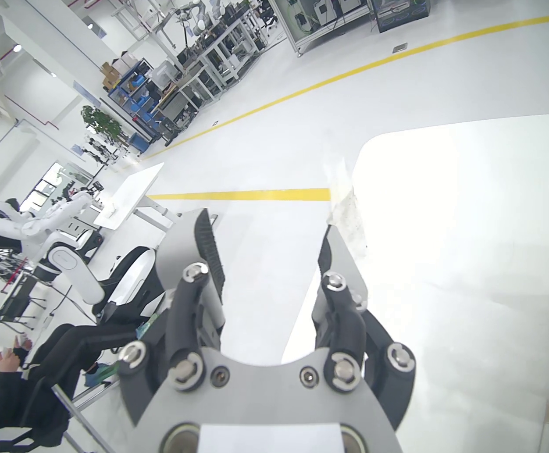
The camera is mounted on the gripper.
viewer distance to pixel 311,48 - 9.3 ft
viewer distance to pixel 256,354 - 3.4 ft
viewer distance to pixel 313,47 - 9.2 ft
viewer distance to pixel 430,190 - 1.3 ft
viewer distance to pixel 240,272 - 4.6 ft
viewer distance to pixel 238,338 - 3.8 ft
